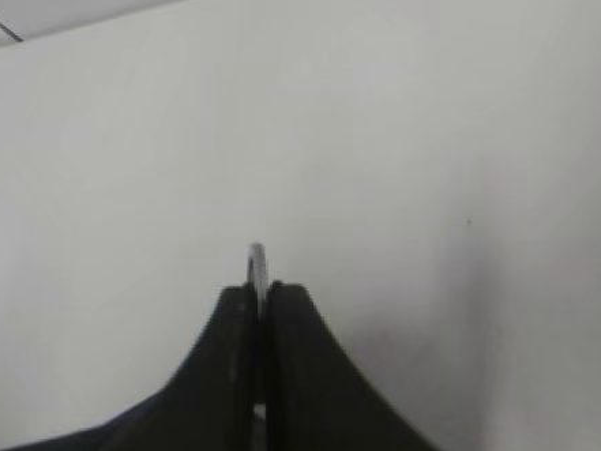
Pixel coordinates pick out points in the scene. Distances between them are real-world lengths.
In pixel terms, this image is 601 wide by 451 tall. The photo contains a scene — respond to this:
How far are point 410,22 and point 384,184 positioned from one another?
0.311 feet

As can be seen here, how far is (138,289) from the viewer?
36.2 cm

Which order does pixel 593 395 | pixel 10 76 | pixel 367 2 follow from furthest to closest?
pixel 10 76
pixel 367 2
pixel 593 395

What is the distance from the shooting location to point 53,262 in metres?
0.403

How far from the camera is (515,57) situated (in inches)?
12.29

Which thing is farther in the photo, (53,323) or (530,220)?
(53,323)

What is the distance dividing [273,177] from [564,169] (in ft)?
0.461

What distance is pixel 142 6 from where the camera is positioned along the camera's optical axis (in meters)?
0.484

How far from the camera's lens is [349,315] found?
0.298 meters

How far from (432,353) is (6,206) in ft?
1.031

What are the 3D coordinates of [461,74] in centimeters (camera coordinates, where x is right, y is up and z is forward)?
(7.7, 7.3, 32.2)

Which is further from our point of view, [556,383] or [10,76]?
[10,76]

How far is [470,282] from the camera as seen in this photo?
0.915ft

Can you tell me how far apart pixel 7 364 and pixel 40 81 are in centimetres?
21.7

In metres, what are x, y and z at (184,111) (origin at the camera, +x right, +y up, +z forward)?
(-0.071, 0.070, 0.402)

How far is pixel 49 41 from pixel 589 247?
419mm

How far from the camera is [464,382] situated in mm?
265

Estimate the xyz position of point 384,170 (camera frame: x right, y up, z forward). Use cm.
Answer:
(4.0, 2.6, 32.0)

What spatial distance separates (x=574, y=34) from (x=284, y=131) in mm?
147

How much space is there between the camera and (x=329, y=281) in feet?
1.017

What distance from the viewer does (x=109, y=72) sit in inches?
17.91

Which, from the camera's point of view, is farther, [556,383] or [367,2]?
[367,2]

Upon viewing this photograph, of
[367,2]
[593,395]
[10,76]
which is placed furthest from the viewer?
[10,76]
